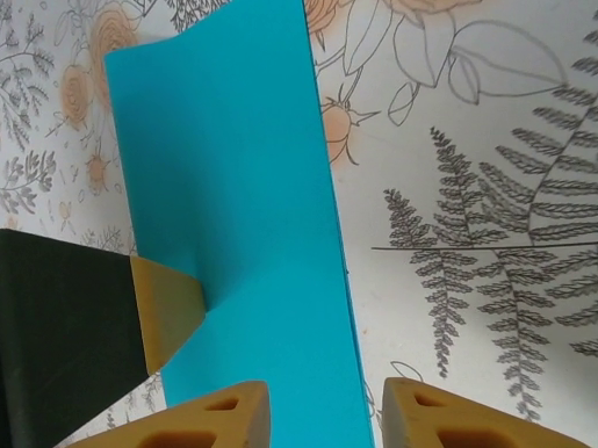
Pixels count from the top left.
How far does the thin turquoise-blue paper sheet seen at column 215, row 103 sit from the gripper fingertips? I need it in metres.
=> 0.105 metres.
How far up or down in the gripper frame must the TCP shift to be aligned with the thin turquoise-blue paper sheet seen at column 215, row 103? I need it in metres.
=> Up 0.044 metres.
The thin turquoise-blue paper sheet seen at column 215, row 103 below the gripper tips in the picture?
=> No.
